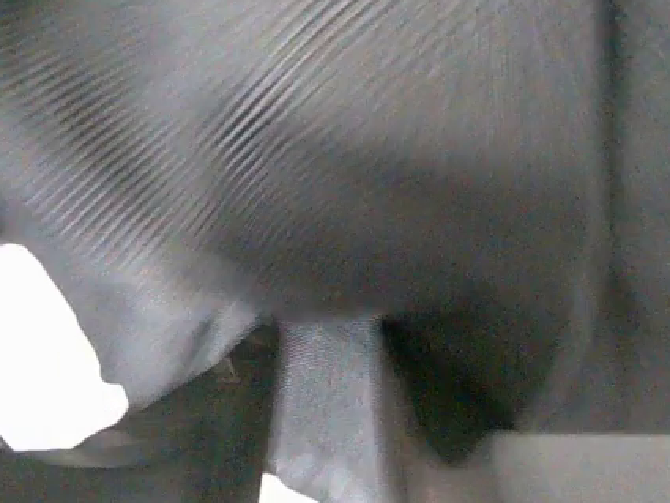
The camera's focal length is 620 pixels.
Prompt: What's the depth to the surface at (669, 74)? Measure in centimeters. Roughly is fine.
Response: Around 8 cm

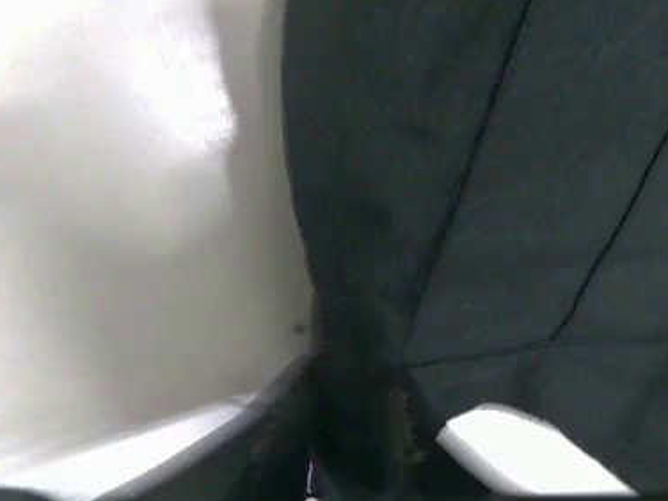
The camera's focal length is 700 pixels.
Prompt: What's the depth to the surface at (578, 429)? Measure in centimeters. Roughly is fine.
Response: Around 21 cm

